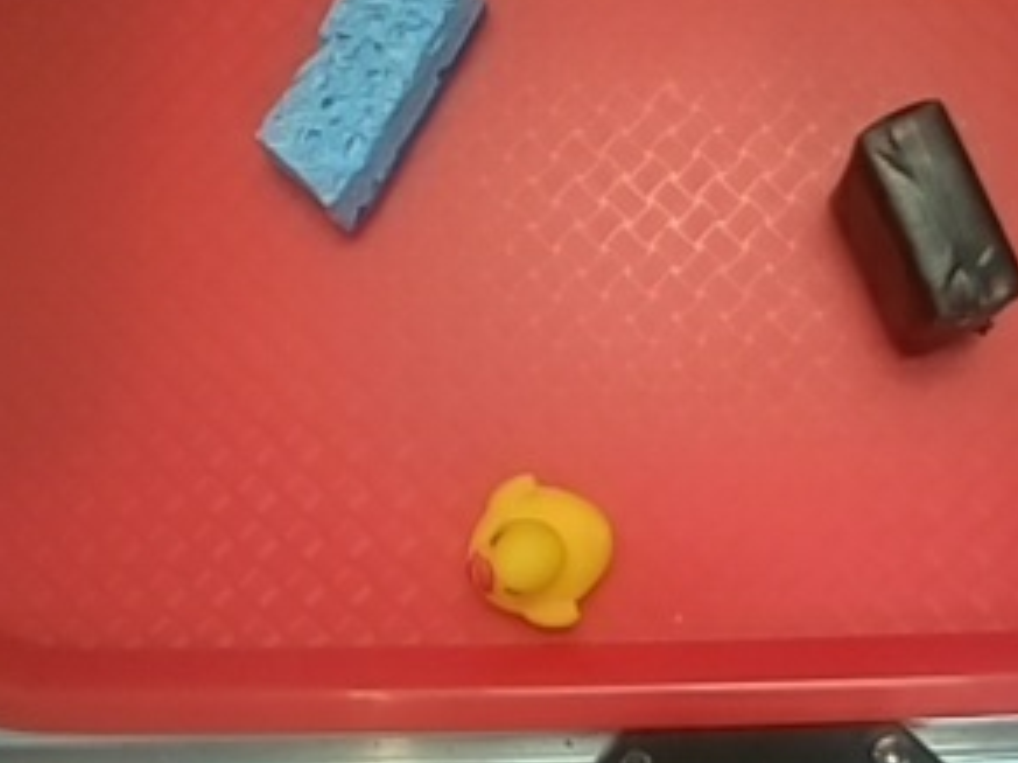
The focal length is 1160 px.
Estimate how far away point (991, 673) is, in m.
0.269
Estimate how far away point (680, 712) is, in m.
0.266
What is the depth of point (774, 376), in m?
0.279
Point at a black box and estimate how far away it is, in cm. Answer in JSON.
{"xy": [935, 225], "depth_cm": 24.0}
